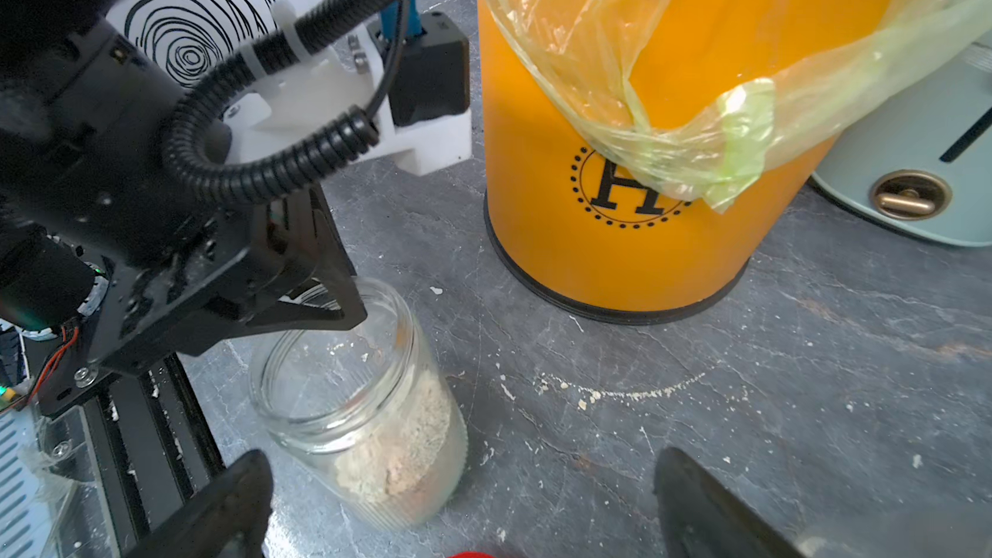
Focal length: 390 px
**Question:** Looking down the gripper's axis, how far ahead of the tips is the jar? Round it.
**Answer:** about 6 cm

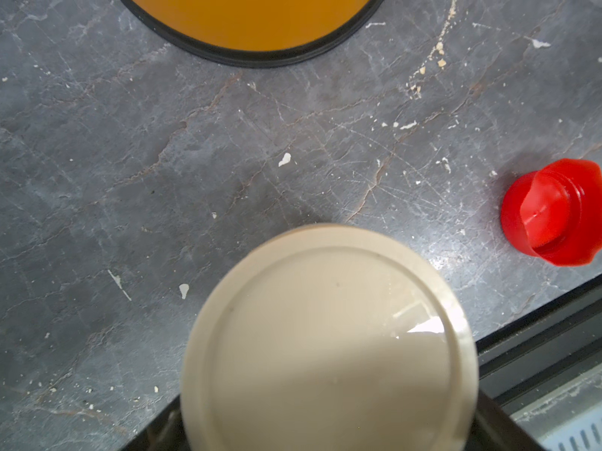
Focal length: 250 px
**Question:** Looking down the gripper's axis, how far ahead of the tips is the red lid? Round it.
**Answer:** about 13 cm

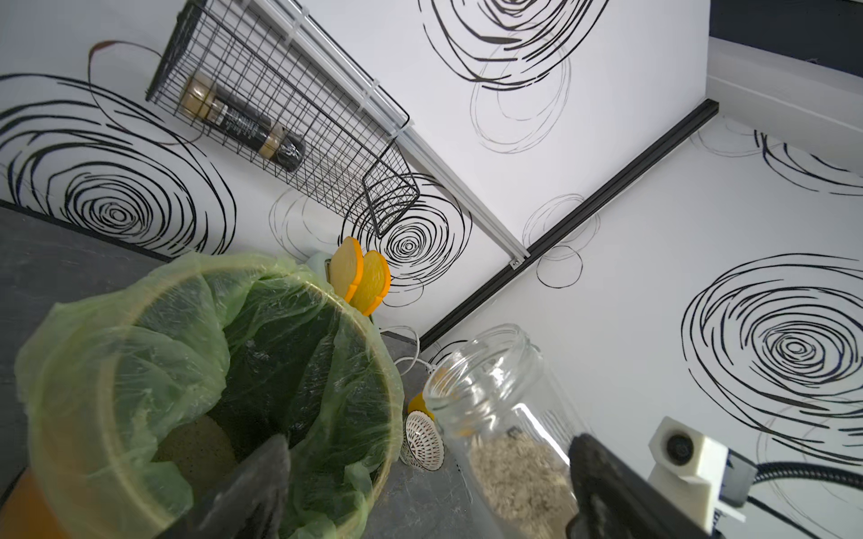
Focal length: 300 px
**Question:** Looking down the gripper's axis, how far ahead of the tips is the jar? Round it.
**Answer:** about 5 cm

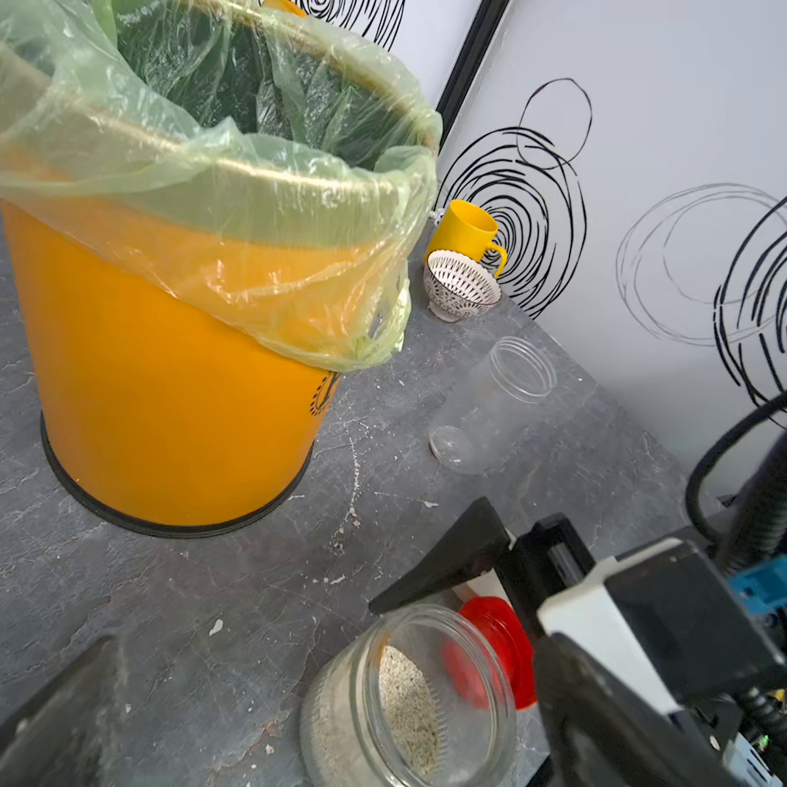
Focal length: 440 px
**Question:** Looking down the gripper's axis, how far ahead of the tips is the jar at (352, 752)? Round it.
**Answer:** about 5 cm

